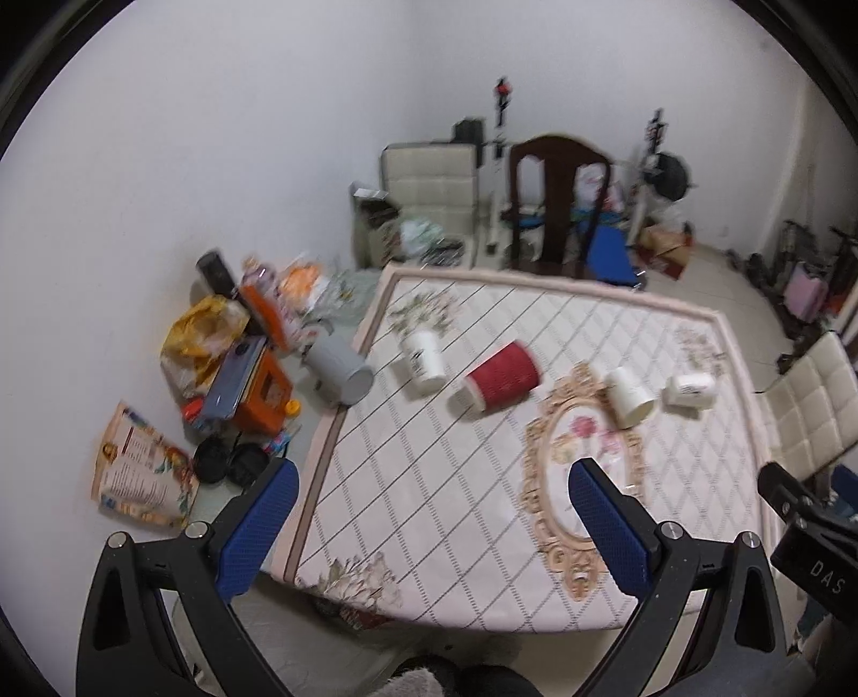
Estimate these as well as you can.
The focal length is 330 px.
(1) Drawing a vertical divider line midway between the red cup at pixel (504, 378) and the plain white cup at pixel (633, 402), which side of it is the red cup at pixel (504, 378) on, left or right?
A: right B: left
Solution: B
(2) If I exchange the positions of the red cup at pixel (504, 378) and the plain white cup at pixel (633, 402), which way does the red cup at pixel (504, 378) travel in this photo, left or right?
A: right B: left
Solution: A
